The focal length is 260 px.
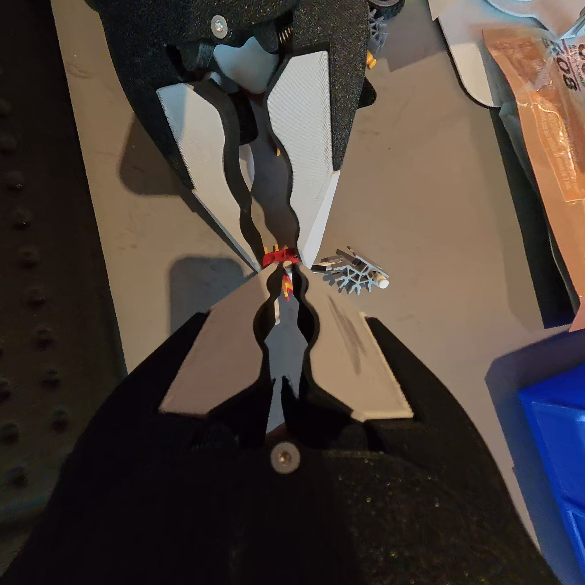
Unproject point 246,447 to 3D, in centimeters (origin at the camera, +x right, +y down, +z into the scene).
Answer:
(-2.9, 9.9, 16.4)

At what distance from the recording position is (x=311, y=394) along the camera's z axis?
7.1cm

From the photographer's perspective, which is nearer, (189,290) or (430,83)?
(189,290)

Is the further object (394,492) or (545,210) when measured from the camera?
(545,210)

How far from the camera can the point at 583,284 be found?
0.604 feet

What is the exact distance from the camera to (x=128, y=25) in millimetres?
91

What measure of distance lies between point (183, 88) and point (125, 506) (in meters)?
0.132

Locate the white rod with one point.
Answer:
(277, 313)

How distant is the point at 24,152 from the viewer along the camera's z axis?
0.142m

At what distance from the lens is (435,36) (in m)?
0.220

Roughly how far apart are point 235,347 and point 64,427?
0.407 feet

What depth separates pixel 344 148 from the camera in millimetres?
108

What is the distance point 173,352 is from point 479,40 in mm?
333

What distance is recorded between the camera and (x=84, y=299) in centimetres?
14.3

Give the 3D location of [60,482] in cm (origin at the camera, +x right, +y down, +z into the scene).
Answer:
(-4.8, 3.9, 5.2)

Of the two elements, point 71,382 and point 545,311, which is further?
point 545,311

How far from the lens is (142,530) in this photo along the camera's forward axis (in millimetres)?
42

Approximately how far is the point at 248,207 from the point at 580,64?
329mm
